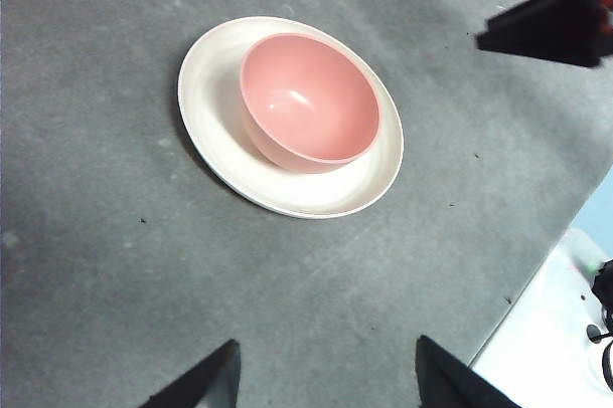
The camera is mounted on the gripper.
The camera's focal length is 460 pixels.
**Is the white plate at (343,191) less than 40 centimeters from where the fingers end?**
yes

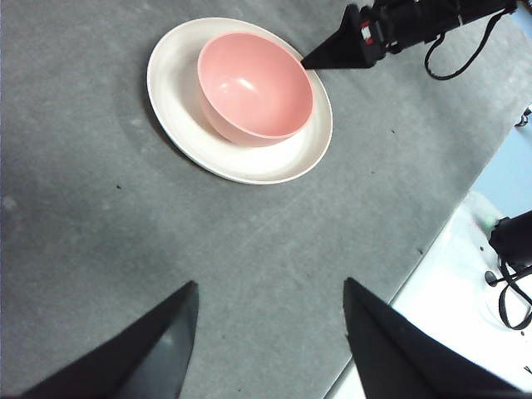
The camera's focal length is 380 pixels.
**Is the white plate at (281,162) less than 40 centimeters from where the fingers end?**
yes

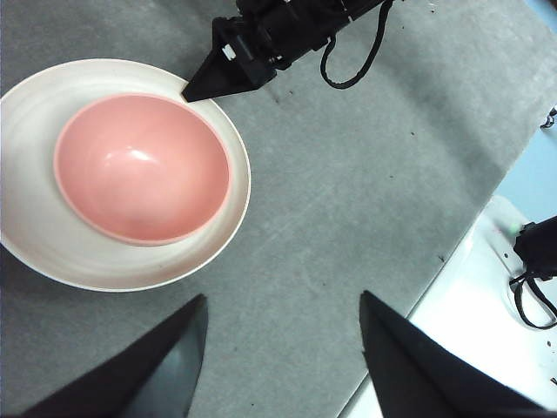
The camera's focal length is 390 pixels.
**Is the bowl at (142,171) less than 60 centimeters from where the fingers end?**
yes

